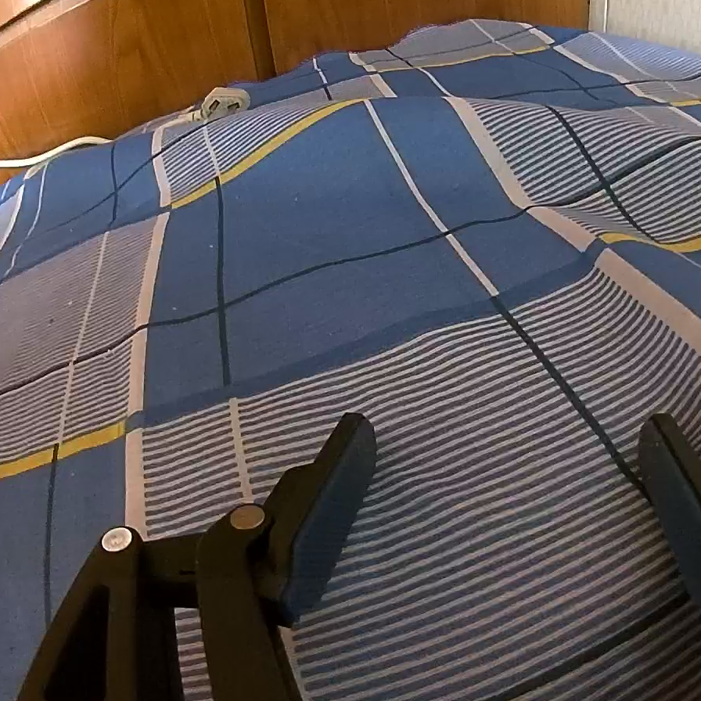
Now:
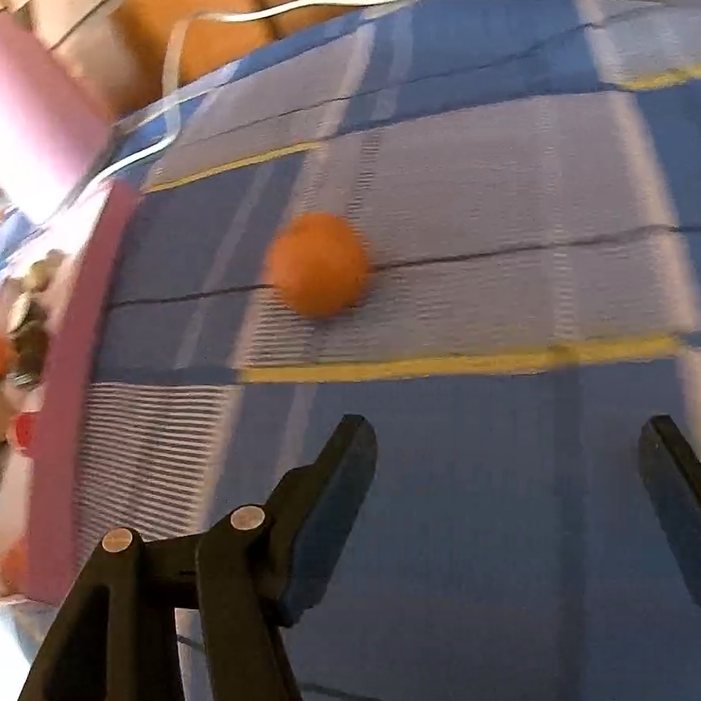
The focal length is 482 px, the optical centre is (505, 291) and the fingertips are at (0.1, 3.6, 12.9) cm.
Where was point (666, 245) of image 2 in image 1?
[143, 342]
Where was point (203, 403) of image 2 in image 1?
out of view
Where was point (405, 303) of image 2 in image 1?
out of view
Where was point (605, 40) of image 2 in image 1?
[162, 166]
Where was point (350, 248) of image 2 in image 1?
out of view
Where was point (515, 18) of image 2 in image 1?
[117, 160]
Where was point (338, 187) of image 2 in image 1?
out of view
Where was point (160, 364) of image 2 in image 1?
out of view
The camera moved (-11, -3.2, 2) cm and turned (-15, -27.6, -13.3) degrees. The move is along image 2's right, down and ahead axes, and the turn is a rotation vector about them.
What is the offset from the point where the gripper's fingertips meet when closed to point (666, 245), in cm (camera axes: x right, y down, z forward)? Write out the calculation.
Match in image 1: (143, 342)
Lens distortion: too large to triangulate
Estimated depth ≈ 16.8 cm
Right of the camera ≈ 5.8 cm
Down from the camera ≈ -1.7 cm
From the fingertips = (right, down, depth) - fingertips = (5.8, -1.7, 16.8) - (0.1, 3.6, 12.9) = (5.7, -5.3, 3.9) cm
Between the fingers? no
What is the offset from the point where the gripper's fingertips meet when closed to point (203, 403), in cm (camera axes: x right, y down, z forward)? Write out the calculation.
Match in image 1: out of view, so can't triangulate
Estimated depth ≈ 16.8 cm
Right of the camera ≈ -12.6 cm
Down from the camera ≈ 4.6 cm
From the fingertips = (right, down, depth) - fingertips = (-12.6, 4.6, 16.8) - (0.1, 3.6, 12.9) = (-12.7, 1.0, 3.9) cm
Between the fingers? no
